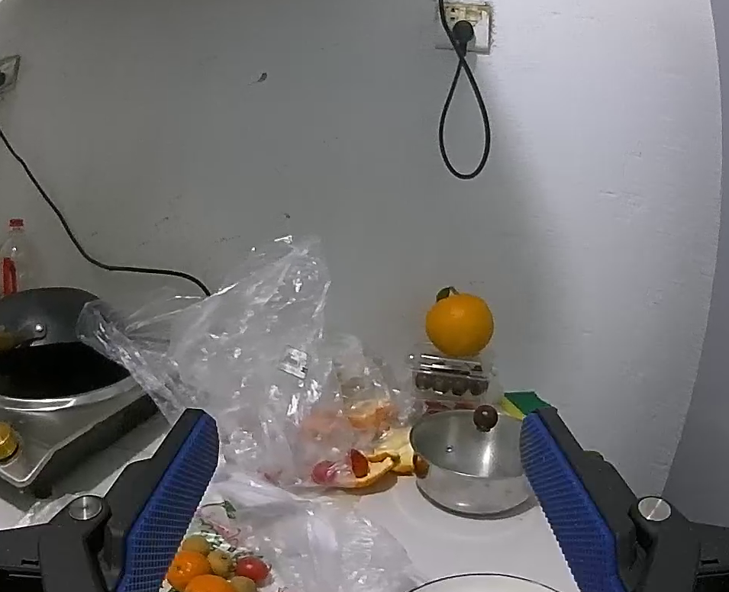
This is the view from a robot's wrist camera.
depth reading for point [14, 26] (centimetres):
74.5
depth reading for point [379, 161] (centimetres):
73.3
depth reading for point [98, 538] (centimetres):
6.8
